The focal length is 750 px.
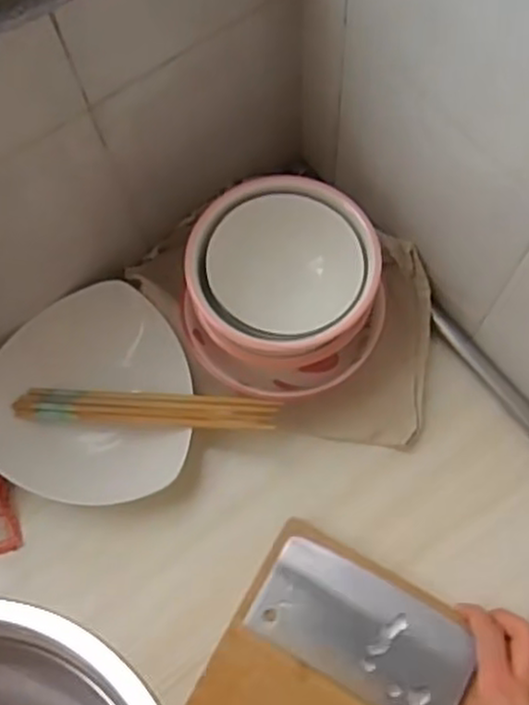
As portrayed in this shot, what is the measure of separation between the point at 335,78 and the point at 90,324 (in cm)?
29.4

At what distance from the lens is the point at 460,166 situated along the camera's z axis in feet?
1.697

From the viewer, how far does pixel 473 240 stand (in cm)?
56.4

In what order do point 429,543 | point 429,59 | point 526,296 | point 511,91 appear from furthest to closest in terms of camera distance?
point 429,543, point 526,296, point 429,59, point 511,91

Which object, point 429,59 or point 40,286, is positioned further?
point 40,286

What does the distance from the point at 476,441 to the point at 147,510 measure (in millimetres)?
293

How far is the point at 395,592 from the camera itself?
596mm

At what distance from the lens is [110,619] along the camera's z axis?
0.630 metres

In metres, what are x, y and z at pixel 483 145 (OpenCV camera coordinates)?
(0.141, -0.134, 0.476)

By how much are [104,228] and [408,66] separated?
1.018ft

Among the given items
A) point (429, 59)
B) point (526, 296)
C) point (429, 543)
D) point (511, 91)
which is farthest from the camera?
point (429, 543)

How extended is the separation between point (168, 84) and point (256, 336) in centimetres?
19.8

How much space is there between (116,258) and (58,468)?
19.6 centimetres

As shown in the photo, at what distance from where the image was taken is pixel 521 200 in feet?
1.580

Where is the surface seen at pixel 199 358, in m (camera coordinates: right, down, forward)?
(-0.056, 0.005, 0.646)

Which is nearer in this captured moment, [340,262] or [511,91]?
[511,91]

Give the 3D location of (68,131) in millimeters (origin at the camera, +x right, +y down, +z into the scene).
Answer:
(-135, -153, 516)

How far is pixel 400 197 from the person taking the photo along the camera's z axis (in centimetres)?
61.5

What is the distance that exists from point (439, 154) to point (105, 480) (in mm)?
386

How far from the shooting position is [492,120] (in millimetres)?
453

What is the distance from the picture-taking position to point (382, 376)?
0.665 meters

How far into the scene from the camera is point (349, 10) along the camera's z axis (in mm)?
509

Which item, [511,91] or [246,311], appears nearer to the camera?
[511,91]
